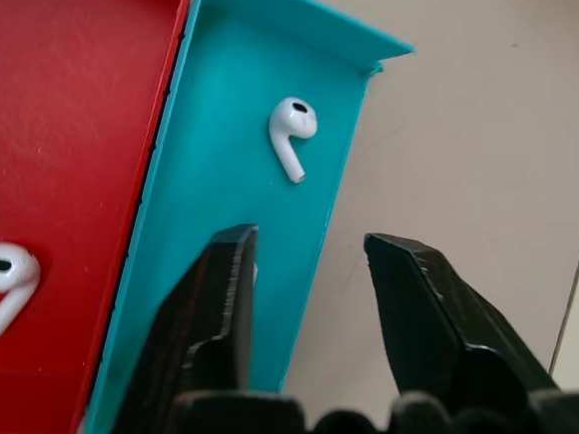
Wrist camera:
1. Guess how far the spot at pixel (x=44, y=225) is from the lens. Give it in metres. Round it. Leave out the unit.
0.14
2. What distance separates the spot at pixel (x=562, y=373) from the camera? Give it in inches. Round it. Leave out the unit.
10
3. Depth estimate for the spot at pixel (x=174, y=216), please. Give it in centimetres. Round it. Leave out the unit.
15
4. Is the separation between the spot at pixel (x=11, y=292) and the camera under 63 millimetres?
no
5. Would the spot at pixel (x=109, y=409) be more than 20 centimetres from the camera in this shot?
no
